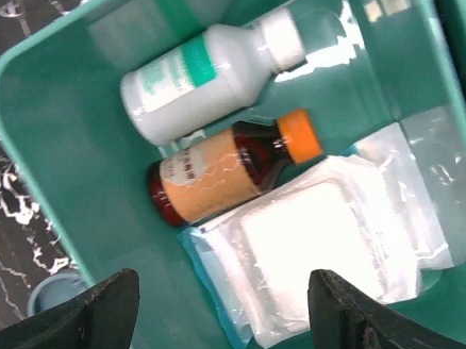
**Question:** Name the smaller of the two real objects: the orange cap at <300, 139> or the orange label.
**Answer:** the orange cap

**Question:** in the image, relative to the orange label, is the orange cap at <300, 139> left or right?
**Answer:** right

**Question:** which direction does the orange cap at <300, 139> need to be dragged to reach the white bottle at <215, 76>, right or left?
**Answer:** left

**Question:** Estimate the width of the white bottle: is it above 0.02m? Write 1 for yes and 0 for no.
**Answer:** 1

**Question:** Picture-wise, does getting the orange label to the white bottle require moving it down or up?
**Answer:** up

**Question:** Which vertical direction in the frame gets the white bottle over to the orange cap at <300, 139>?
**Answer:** down

